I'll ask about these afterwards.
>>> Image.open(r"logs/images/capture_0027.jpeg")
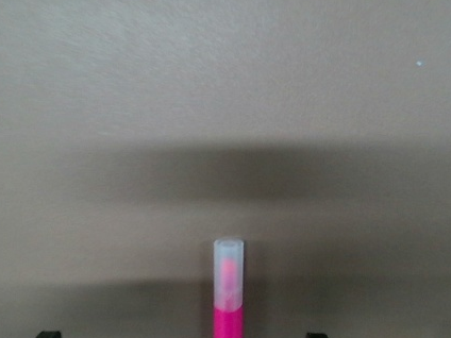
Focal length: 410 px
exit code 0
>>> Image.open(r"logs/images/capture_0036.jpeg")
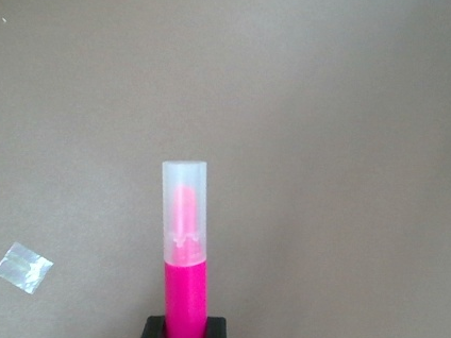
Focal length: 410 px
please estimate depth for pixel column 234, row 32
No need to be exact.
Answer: Approximately 384 millimeters
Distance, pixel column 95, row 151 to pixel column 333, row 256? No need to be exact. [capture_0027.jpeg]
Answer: Approximately 136 millimeters
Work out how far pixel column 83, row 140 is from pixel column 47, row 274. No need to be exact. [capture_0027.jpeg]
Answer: Approximately 76 millimeters
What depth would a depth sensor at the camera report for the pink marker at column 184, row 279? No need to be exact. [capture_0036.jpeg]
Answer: Approximately 138 millimeters
